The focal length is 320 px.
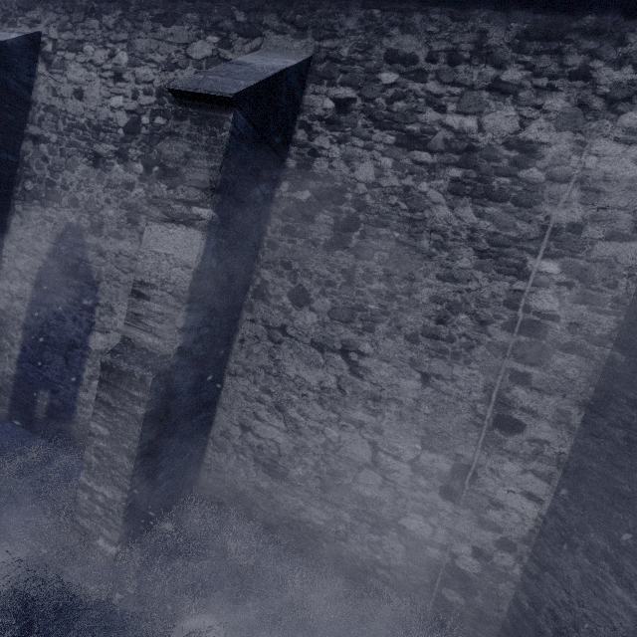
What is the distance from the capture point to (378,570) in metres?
3.62

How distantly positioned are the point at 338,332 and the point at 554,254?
226cm

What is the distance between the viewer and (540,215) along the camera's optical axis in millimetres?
3078

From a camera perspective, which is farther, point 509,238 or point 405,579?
point 405,579

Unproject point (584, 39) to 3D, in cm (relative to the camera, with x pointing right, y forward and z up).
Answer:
(246, 294, 258)

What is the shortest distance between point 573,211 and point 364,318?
2218mm

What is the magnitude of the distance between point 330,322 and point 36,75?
5785 millimetres

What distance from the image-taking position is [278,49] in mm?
3729

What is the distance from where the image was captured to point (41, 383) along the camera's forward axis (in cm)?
493

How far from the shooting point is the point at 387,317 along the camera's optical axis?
350 centimetres

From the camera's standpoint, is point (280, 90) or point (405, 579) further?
point (405, 579)

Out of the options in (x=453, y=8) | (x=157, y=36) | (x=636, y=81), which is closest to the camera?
(x=636, y=81)

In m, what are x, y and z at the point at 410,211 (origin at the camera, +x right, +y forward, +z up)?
(0.98, 3.40, 1.14)

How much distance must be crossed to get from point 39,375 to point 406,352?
18.1ft

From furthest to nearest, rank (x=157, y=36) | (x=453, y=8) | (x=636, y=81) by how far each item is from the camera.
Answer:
(x=157, y=36) > (x=453, y=8) > (x=636, y=81)

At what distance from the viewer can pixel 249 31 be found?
3816mm

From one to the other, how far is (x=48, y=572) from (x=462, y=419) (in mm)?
4164

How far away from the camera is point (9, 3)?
15.9 ft

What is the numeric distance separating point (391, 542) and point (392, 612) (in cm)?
66

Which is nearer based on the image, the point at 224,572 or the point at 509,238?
the point at 509,238

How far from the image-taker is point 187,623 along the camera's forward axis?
9.45 feet

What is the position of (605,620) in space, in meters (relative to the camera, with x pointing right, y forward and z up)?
(2.33, 2.58, -2.45)

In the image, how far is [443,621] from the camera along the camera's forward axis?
345cm
